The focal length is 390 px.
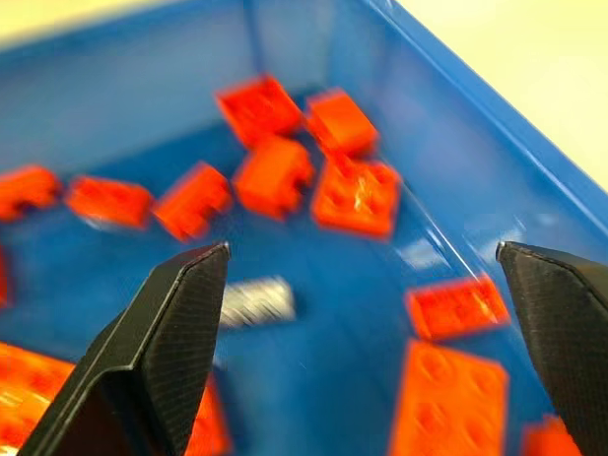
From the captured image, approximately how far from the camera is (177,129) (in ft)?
0.633

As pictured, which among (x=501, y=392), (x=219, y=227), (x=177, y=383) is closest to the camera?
(x=177, y=383)

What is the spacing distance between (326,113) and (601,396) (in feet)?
0.491

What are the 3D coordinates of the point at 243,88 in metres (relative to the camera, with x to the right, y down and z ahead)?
(-0.030, -0.071, 0.196)

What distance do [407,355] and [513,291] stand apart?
5.3 cm

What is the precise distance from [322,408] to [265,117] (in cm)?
13.2

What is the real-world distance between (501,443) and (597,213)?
0.074m

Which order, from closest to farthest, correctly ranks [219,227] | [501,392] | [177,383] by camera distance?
1. [177,383]
2. [501,392]
3. [219,227]

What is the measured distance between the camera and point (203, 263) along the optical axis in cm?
8.5

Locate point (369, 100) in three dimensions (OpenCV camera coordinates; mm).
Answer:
(29, -57, 175)

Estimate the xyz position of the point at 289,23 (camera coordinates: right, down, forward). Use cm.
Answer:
(-0.7, -9.7, 18.3)

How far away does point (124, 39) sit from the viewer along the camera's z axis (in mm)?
159

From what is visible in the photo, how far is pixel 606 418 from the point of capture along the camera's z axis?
6.4 cm

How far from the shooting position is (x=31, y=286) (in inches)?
6.08

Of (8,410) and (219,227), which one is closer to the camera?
(8,410)

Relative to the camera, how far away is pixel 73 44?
151 millimetres

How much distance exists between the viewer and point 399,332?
5.63 inches

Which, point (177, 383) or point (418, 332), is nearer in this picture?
point (177, 383)

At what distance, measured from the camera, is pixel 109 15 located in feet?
0.498

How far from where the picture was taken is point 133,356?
0.058 m

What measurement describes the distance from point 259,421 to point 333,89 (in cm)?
15.1

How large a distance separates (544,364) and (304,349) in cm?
7.8

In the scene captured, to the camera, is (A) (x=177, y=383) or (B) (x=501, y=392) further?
(B) (x=501, y=392)
